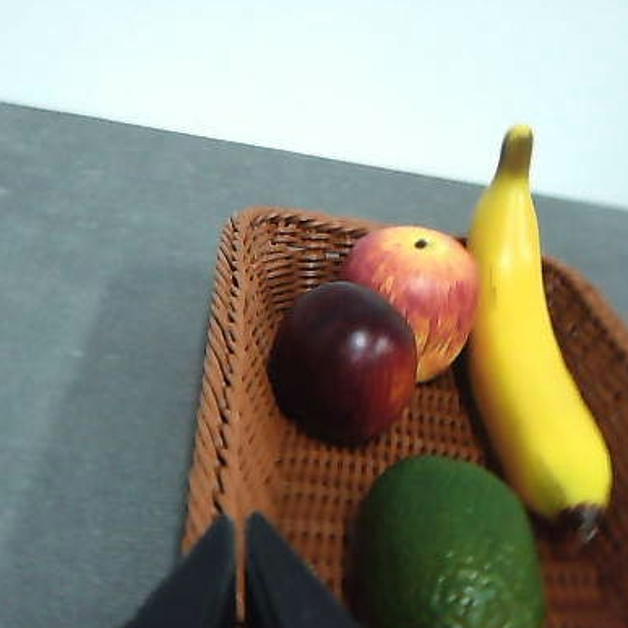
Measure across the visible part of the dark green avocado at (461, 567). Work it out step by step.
True size ≈ 6.0 cm
Opposite edges: (348, 553), (541, 577)
Size in pixels = √((541 - 348)² + (577 - 553)²) = 194 px
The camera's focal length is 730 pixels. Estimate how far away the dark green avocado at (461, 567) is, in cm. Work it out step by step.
Distance = focal length · true size / size in pixels = 730 · 6.0 / 194 = 22.6 cm
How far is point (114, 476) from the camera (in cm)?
29.6
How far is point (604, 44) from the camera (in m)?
0.65
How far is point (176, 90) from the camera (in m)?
0.67
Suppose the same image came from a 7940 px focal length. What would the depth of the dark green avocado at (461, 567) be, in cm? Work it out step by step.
Distance = focal length · true size / size in pixels = 7940 · 6.0 / 194 = 245.6 cm
